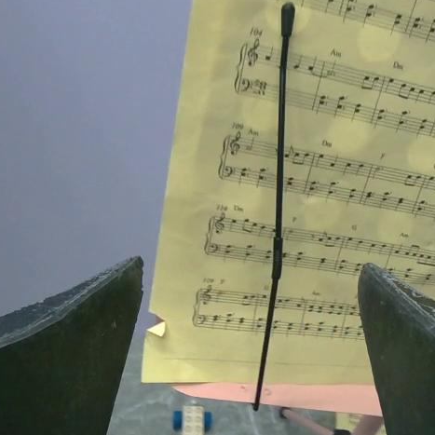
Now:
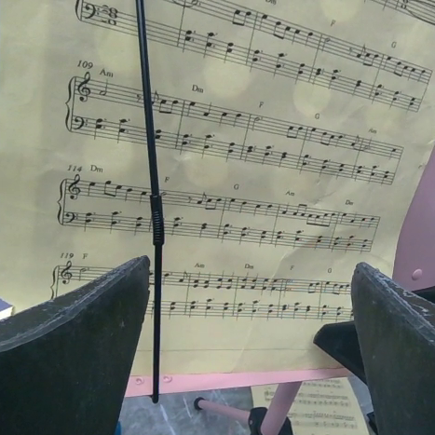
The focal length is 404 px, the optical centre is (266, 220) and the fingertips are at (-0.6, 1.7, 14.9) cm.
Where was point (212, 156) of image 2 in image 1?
[335, 200]
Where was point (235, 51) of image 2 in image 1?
[362, 111]
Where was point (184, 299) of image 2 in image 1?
[300, 321]
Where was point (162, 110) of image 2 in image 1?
[296, 161]
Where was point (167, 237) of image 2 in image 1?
[289, 268]
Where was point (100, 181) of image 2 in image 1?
[240, 219]
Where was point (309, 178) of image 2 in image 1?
[424, 222]
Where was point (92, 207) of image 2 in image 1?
[232, 240]
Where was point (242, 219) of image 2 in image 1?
[357, 256]
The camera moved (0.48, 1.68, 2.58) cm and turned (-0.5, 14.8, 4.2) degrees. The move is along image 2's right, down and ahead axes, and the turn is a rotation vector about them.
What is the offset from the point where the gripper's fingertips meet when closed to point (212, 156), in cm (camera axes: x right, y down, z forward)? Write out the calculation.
In image 1: (335, 200)
Lens distortion: small
Without the rotation = (335, 200) rotated by (0.5, -14.8, -4.2) degrees = (228, 196)
Shift in y = 196 - 156 = 40 px
Pixels from centre = 196 - 220 = -24 px
Depth = (focal length * move down - pixels from centre * move ahead) / shift = (404 * 1.68 - (-24) * 2.58) / 40 = (678.72 - (-61.92)) / 40 = 740.64 / 40 = 18.5 cm
Right of the camera = (x - centre x) * depth / focal length = (212 - 266) * 18.5 / 404 = -2.5 cm
Down from the camera = (y - centre y) * depth / focal length = (156 - 220) * 18.5 / 404 = -2.9 cm
Offset = (right, down, depth) - fingertips = (-2.5, -2.9, 18.5) - (-0.6, 1.7, 14.9) = (-1.9, -4.6, 3.6) cm
Between the fingers? no
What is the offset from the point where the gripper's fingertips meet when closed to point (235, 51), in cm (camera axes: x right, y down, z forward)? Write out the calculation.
In image 1: (362, 111)
Lens distortion: small
Without the rotation = (362, 111) rotated by (0.5, -14.8, -4.2) degrees = (248, 107)
Shift in y = 107 - 51 = 56 px
Pixels from centre = 107 - 220 = -113 px
Depth = (focal length * move down - pixels from centre * move ahead) / shift = (404 * 1.68 - (-113) * 2.58) / 56 = (678.72 - (-291.54)) / 56 = 970.26 / 56 = 17.3 cm
Right of the camera = (x - centre x) * depth / focal length = (235 - 266) * 17.3 / 404 = -1.3 cm
Down from the camera = (y - centre y) * depth / focal length = (51 - 220) * 17.3 / 404 = -7.2 cm
Offset = (right, down, depth) - fingertips = (-1.3, -7.2, 17.3) - (-0.6, 1.7, 14.9) = (-0.7, -8.9, 2.4) cm
Between the fingers? no
